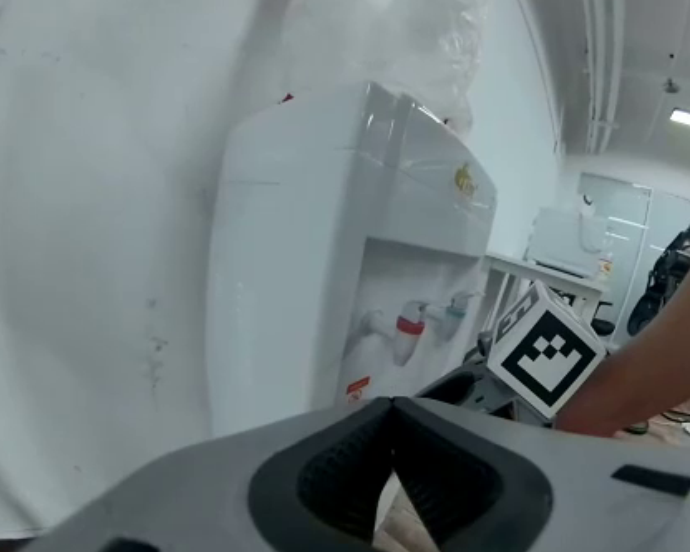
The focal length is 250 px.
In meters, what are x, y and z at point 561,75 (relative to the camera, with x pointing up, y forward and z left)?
(2.045, 1.499, -2.042)

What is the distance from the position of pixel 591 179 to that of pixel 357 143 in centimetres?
423.6

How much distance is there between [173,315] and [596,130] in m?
3.975

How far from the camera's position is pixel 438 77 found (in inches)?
9.96

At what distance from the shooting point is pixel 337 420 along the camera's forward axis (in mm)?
85

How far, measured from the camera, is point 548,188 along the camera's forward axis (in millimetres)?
1836

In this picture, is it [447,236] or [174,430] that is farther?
[174,430]

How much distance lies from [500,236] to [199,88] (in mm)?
1367

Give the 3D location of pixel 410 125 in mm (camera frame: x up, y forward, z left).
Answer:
(104, 152, -42)

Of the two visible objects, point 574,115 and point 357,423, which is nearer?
point 357,423

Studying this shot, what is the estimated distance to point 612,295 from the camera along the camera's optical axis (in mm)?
2137

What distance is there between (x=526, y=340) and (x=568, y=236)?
1005mm

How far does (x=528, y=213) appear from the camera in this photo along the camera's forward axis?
57.24 inches

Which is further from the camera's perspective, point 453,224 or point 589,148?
point 589,148

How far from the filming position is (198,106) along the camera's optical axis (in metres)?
0.264

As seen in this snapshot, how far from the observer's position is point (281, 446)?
0.068 meters

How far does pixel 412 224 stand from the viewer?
18.9 cm
